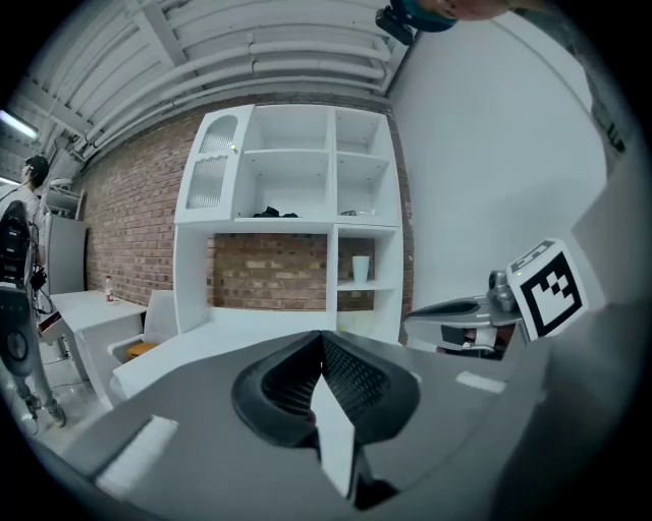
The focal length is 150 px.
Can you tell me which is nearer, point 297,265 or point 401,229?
point 401,229

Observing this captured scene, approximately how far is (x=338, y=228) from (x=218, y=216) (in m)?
0.49

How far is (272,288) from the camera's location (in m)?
0.88

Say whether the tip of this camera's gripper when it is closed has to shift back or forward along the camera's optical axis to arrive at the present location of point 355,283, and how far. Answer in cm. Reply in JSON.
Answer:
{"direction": "forward", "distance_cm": 57.2}

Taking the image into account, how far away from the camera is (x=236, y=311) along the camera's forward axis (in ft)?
2.54

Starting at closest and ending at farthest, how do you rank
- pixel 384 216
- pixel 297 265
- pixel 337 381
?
pixel 337 381
pixel 384 216
pixel 297 265

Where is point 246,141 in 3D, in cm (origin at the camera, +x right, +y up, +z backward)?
(-36.4, 55.1, -58.4)

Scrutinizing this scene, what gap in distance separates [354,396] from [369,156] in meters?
0.81

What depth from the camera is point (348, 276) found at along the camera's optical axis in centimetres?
91.8

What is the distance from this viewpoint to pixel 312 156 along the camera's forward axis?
0.63 metres

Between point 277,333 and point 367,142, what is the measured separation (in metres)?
1.26

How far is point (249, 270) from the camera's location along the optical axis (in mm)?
866

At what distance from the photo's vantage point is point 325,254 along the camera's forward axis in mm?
910

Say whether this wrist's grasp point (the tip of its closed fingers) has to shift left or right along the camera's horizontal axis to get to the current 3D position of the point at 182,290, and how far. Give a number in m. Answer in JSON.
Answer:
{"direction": "left", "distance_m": 0.668}

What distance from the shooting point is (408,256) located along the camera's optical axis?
0.97m

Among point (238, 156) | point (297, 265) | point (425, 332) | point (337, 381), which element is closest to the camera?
point (337, 381)

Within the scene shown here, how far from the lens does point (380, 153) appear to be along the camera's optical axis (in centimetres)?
72.1

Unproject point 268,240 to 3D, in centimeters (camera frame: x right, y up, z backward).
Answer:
(-32.3, 10.2, -88.1)

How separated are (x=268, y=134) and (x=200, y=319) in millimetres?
1166

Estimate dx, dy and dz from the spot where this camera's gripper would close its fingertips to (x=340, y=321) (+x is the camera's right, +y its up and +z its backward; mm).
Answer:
(89, -291, -689)

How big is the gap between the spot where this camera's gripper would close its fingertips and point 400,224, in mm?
637

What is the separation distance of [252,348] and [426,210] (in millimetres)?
1093

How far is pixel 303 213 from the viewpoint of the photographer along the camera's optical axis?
32.84 inches

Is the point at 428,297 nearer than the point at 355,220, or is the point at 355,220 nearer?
the point at 355,220

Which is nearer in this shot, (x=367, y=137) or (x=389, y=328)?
(x=389, y=328)

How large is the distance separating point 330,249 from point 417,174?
0.85 meters

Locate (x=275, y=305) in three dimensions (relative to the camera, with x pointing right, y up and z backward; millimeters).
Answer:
(-282, -286, -874)
